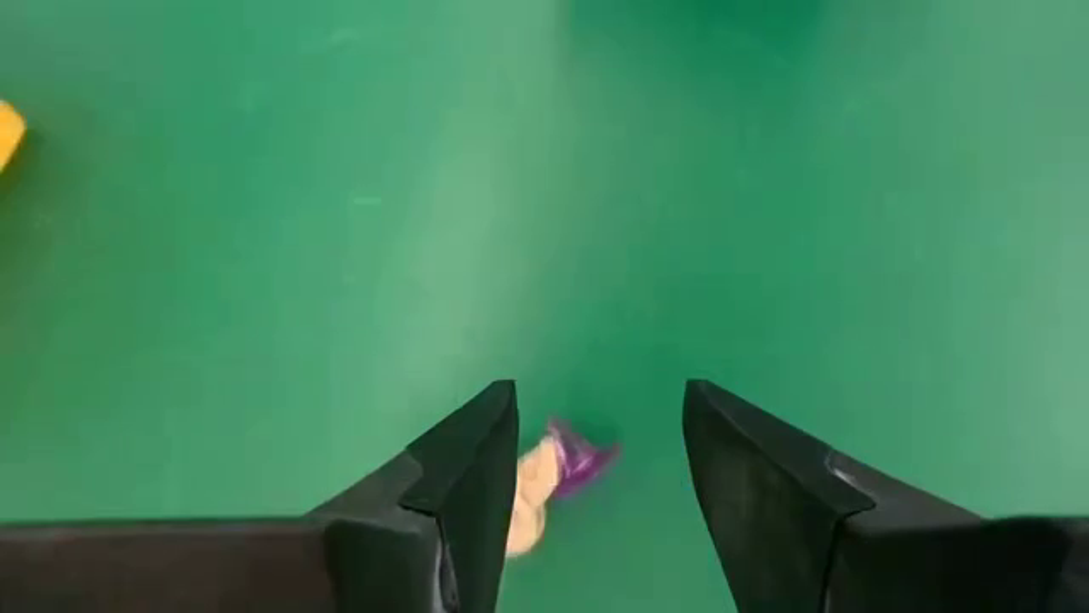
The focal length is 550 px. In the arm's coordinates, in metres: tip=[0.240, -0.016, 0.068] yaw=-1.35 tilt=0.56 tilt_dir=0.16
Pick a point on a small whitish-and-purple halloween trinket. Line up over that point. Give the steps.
Small whitish-and-purple halloween trinket: pixel (553, 472)
Going straight down, the gripper lands at: (578, 415)
Gap right in the picture ≈ -0.008 m
Gap up in the picture ≈ -0.016 m
Picture right, in the arm's axes = (cos(yaw), sin(yaw)) = (cos(-1.35), sin(-1.35)) = (0.219, -0.976)
Picture up, in the arm's axes = (-sin(yaw), cos(yaw)) = (0.976, 0.219)
Move = gap right × picture right + gap up × picture up = -0.008 × (0.219, -0.976) + (-0.016) × (0.976, 0.219) = (-0.017, 0.004) m
Target = tip + move = (0.240, -0.016) + (-0.017, 0.004) = (0.223, -0.012) m
Length of the move = √((-0.017)² + 0.004²) = 0.017 m
Already lined up (within 0.02 m)? 0.017 < 0.02, so yes
